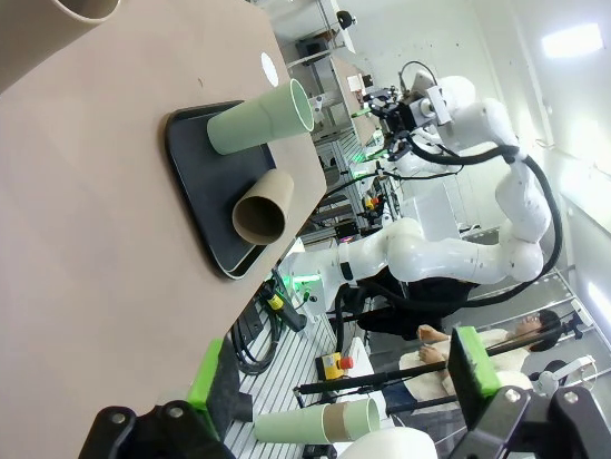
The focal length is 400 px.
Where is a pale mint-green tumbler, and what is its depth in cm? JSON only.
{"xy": [279, 114], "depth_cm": 58.3}
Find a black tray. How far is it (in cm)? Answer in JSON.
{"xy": [213, 179], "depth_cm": 61.1}
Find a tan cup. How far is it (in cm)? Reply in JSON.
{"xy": [259, 214], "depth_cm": 68.9}
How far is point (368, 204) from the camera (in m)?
2.657
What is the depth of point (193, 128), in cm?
58.9
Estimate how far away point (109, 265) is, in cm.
36.5
